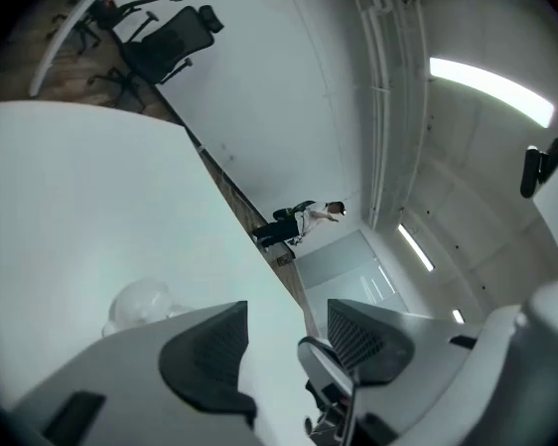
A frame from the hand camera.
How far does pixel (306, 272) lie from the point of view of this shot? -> 4.52 metres
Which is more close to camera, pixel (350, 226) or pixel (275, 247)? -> pixel (275, 247)
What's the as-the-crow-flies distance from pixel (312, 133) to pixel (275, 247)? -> 2.44 metres
